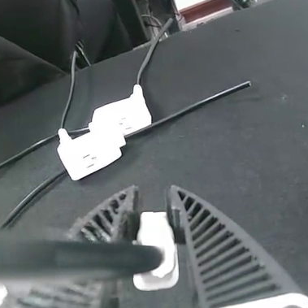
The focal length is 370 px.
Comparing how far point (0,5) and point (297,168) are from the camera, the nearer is point (297,168).
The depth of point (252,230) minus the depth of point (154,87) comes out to -13 cm.
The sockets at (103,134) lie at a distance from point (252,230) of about 15 cm.
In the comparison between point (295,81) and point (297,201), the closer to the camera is point (297,201).
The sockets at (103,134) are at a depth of 33 cm.
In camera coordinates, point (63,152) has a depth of 32 cm.
